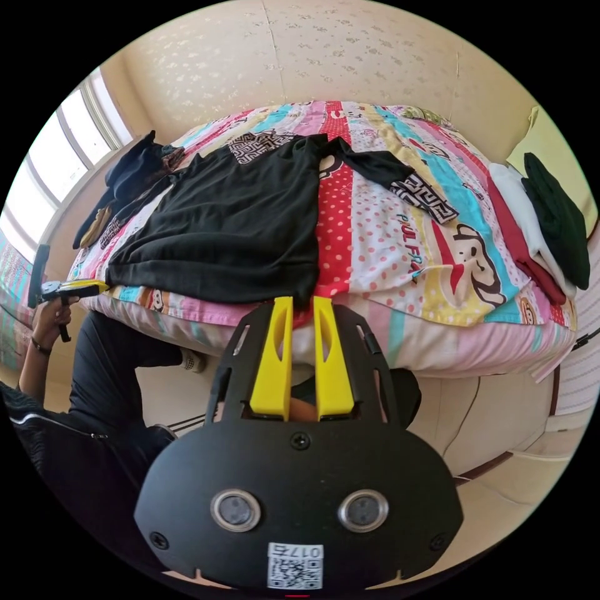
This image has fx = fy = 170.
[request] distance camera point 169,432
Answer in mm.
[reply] It's about 287 mm away.
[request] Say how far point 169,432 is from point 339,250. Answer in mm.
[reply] That's roughly 531 mm.
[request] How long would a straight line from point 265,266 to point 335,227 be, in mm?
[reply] Looks like 112 mm.
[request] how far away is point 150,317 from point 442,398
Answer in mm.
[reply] It comes to 1100 mm.
